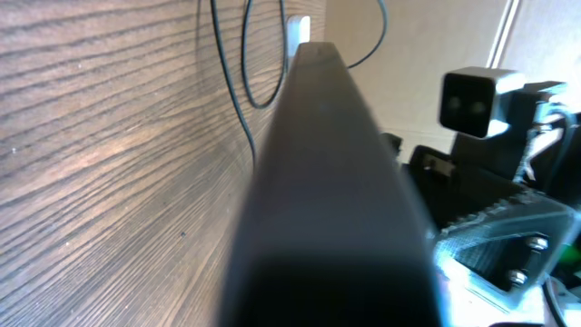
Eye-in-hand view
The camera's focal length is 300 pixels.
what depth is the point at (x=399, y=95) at 82.6cm
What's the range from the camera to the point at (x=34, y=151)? 13.2cm
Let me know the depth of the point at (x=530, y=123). 17.6cm
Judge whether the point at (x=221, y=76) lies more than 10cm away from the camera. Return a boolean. true
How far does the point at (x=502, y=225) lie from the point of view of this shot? 14.2cm
